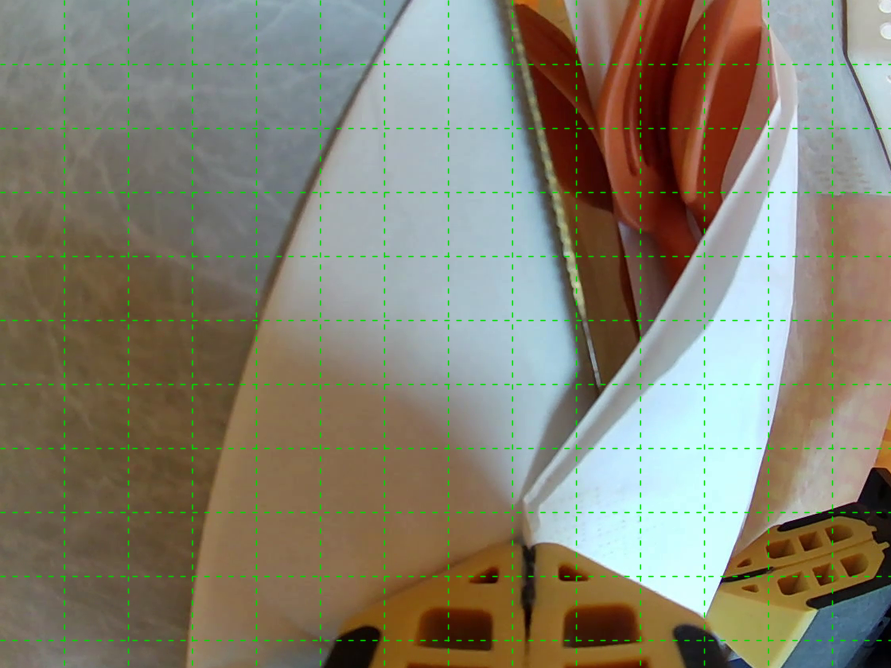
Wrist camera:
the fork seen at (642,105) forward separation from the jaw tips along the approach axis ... 0.02 metres
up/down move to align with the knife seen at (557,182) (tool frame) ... up 0.06 metres
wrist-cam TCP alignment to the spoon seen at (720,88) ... right 0.04 metres, up 0.08 metres
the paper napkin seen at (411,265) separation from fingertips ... 0.05 metres
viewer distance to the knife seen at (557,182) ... 0.08 metres
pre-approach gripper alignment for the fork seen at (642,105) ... right 0.03 metres, up 0.07 metres
